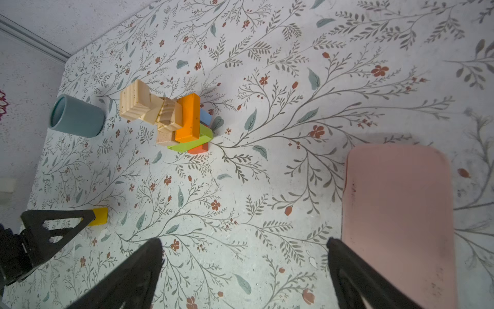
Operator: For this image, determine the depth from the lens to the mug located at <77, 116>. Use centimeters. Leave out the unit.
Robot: 37.1
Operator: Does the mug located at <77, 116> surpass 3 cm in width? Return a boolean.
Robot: True
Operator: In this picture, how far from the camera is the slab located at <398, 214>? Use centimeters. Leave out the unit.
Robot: 13.7
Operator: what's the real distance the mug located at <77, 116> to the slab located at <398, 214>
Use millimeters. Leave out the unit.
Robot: 551
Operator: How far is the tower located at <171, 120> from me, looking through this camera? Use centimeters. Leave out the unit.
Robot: 21.1
